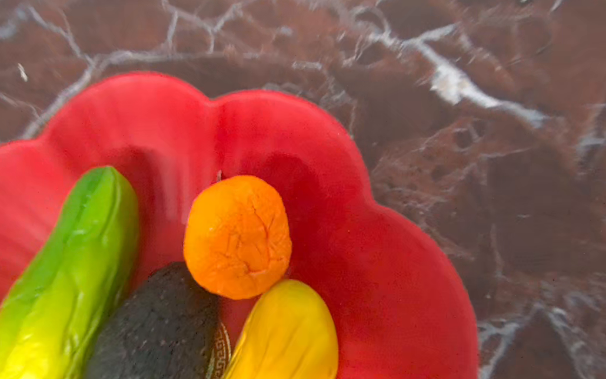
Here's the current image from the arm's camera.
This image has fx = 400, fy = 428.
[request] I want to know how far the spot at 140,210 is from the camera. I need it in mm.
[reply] About 212 mm.
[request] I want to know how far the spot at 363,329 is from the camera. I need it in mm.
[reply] About 193 mm.
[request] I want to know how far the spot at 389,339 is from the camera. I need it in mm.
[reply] About 183 mm.
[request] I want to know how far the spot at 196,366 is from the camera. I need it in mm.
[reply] About 164 mm.
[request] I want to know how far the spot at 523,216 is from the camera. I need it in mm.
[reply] About 238 mm.
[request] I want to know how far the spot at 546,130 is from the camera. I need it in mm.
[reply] About 254 mm.
